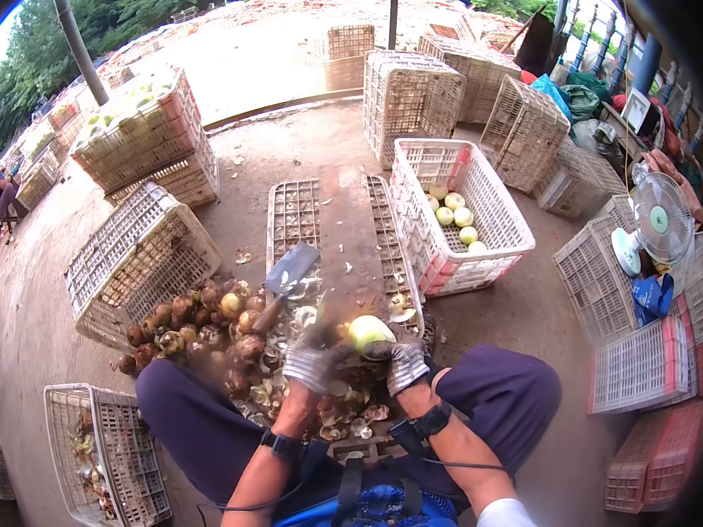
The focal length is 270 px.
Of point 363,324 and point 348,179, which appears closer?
point 363,324

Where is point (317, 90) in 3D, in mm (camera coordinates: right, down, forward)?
(-196, -1141, 1510)

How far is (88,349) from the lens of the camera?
706 mm

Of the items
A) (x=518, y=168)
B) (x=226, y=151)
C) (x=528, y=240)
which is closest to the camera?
(x=528, y=240)

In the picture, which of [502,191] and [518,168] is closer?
[502,191]

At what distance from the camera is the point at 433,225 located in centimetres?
73.6

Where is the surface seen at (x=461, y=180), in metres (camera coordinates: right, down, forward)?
(0.485, -0.366, 1.085)

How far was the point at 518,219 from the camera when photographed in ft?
2.52

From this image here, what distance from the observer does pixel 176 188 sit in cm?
95.8

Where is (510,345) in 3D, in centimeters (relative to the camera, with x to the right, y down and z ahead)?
(59.5, 28.9, 84.1)

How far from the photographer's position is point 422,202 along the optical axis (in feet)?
2.54

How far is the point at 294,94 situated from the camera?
147.5 centimetres

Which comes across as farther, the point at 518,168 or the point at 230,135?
the point at 230,135

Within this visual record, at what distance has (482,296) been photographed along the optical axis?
0.91 m

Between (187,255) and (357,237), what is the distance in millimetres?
721

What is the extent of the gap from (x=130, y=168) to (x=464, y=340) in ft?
4.67

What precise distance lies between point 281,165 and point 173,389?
1.12 meters

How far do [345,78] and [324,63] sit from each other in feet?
0.56

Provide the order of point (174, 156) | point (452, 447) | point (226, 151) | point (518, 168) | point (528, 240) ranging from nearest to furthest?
point (452, 447) → point (528, 240) → point (174, 156) → point (518, 168) → point (226, 151)

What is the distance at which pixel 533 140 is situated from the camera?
958mm

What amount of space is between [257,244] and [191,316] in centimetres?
38.5

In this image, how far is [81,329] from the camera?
1.535 feet

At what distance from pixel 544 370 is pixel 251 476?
1.657 ft
